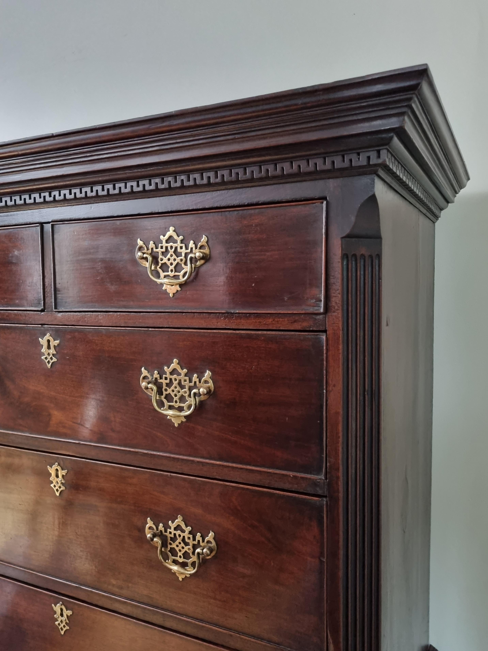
Q1. Estimate the distance that separates the decorative pierced brass fitting @ (172, 260) and the drawer front @ (218, 284).
[a] 4 cm
[b] 9 cm
[c] 6 cm
[d] 2 cm
A1. b

Q2. Estimate the distance that separates the spot at (62, 204) and the spot at (30, 468).
[a] 25 cm
[b] 47 cm
A2. b

Q3. Estimate the distance that separates the spot at (450, 27) and the spot at (82, 234).
[a] 89 cm
[b] 228 cm
[c] 56 cm
[d] 143 cm
A3. a

